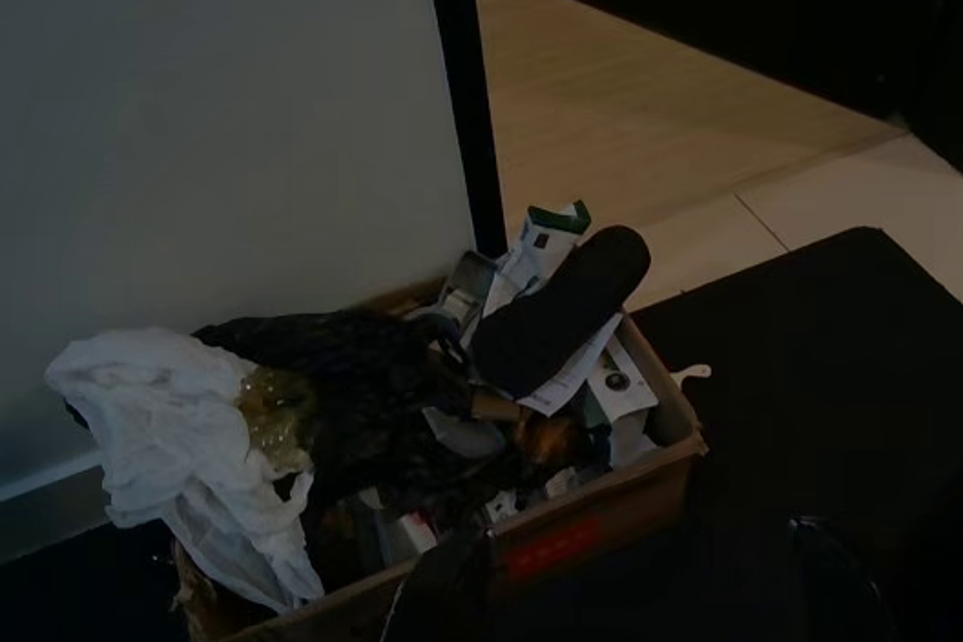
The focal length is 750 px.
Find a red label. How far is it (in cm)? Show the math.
Position in the image: (577, 538)
Edges: (508, 569), (599, 527)
Apparent span = √((599 − 508)² + (569 − 527)²) = 100 px
True span ≈ 9.1 cm
Depth = focal length × true span ÷ apparent span = 750 × 9.1 ÷ 100 = 68.2 cm
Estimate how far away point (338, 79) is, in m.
0.551
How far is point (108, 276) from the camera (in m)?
0.583
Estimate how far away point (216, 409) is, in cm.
57.1
